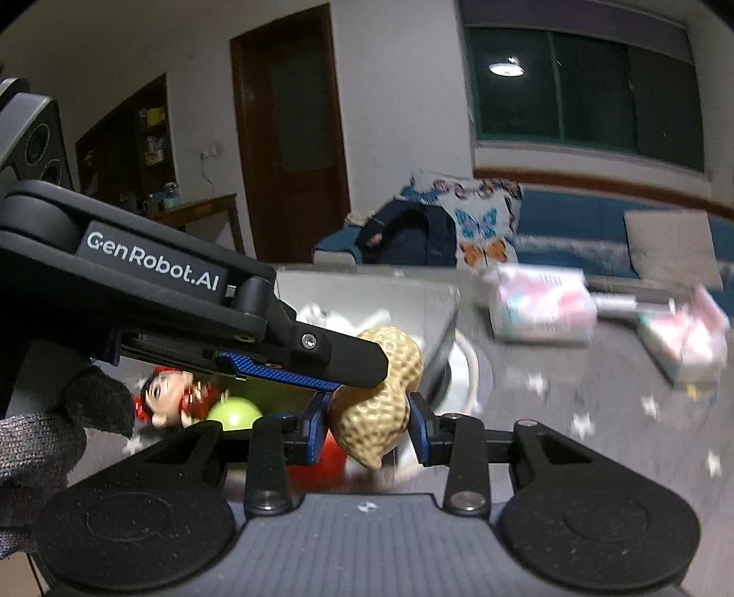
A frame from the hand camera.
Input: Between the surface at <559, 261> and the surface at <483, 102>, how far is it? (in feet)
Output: 4.8
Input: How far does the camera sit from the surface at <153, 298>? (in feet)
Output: 0.2
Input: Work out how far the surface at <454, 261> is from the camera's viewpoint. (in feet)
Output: 4.5
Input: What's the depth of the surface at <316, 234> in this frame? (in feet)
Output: 8.5
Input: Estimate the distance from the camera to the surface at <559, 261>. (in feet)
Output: 5.0
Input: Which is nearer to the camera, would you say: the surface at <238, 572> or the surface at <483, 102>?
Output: surface at <238, 572>
